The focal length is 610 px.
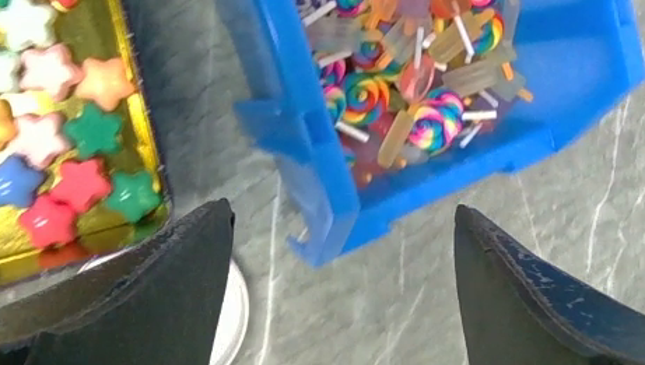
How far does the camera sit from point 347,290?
1.101 feet

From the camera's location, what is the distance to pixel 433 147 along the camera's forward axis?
11.75 inches

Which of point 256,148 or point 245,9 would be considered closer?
point 245,9

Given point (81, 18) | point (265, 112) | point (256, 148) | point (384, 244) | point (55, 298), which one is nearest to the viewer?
point (55, 298)

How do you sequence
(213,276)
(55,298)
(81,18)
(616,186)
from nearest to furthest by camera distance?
(55,298) < (213,276) < (81,18) < (616,186)

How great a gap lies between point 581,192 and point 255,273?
21.7 centimetres

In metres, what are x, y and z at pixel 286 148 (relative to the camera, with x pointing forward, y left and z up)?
(0.236, 0.014, 0.013)

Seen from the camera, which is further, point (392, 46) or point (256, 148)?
point (256, 148)

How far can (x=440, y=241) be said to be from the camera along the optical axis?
352mm

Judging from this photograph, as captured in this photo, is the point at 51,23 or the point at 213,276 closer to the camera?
the point at 213,276

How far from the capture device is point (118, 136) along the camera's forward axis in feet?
0.89

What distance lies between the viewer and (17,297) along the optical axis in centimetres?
27.5

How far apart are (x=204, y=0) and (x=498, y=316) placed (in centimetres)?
23.4

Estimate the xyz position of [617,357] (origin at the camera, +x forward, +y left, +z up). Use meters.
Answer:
(0.058, -0.029, -0.017)

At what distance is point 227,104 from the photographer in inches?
11.84

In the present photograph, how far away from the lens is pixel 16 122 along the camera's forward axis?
0.836 ft

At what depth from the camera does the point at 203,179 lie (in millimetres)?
301

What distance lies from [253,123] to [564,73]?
147 millimetres

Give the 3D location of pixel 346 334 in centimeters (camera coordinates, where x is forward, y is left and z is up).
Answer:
(33.9, -1.4, -8.4)

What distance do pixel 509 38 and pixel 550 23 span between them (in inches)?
0.89

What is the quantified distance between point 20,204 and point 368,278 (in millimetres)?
176

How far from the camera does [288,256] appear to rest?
32.1 centimetres

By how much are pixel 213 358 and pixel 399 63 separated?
0.17 metres
